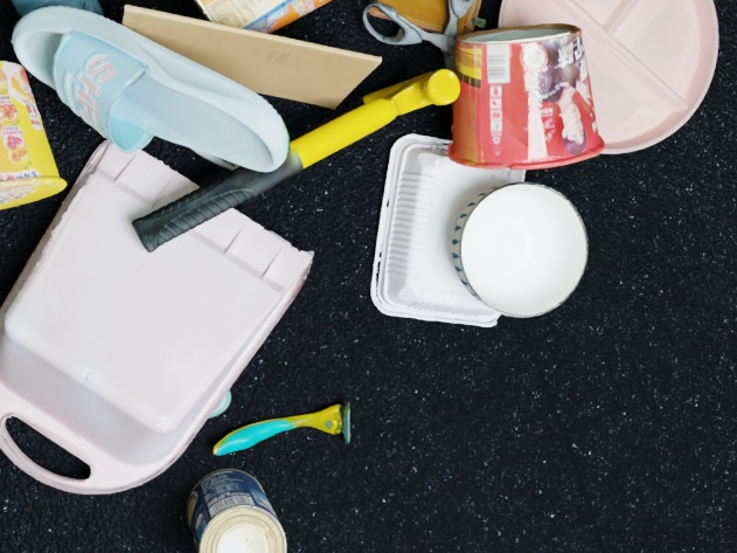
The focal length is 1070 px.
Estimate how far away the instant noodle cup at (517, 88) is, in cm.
94.2
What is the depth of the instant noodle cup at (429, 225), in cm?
100.4
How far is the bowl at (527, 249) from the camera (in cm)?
94.7
